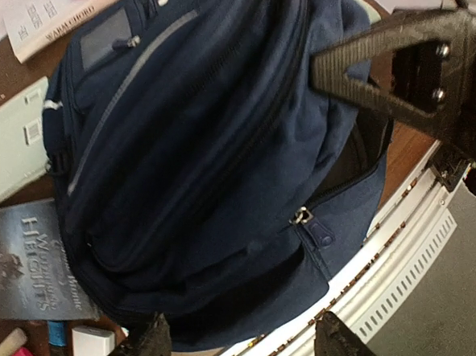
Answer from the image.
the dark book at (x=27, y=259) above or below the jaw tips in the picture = above
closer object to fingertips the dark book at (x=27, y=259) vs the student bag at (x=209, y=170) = the student bag
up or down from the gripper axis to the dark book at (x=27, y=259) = down
